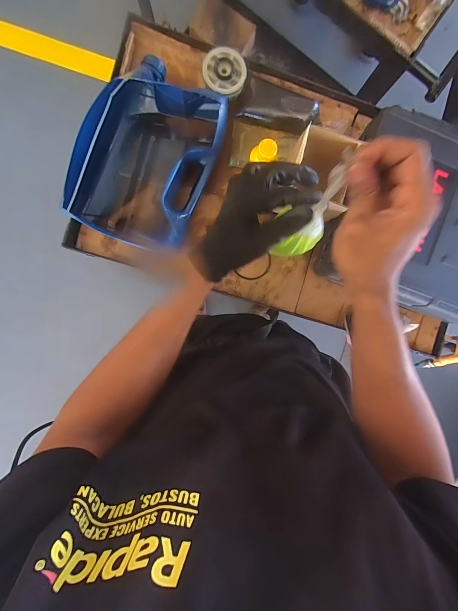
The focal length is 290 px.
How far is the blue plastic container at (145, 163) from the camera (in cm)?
57.9
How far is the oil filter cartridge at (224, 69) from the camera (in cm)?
57.6
